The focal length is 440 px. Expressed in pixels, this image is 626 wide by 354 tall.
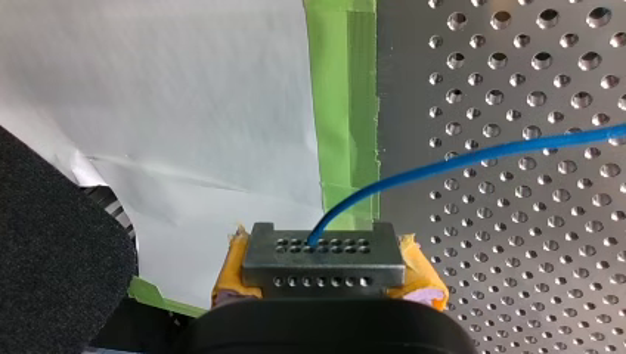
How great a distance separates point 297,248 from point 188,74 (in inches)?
9.53

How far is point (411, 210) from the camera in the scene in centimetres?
30.6

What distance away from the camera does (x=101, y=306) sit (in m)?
0.484

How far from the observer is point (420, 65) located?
24.1 centimetres

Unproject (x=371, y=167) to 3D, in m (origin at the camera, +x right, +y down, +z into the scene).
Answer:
(0.038, -0.015, 0.298)

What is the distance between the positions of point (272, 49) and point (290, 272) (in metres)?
0.193

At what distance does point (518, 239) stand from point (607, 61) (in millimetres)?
125

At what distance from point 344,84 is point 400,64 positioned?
0.120 ft

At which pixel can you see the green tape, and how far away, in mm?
(343,111), 278 mm

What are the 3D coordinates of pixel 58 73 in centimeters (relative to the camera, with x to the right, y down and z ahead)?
(-22.0, -10.0, 38.3)

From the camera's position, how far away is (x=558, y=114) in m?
0.231

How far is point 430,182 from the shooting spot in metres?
0.285

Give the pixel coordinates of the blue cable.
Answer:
[480, 154]

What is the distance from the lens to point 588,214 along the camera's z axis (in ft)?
0.845

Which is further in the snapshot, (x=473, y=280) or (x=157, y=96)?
(x=157, y=96)

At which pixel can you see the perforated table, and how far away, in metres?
(516, 294), 0.318 metres

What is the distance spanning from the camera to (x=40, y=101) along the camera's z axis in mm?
420

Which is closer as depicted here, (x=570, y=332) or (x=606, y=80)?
(x=606, y=80)

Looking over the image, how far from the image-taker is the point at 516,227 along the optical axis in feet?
0.926

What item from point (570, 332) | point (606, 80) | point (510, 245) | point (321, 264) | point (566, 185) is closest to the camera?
point (321, 264)
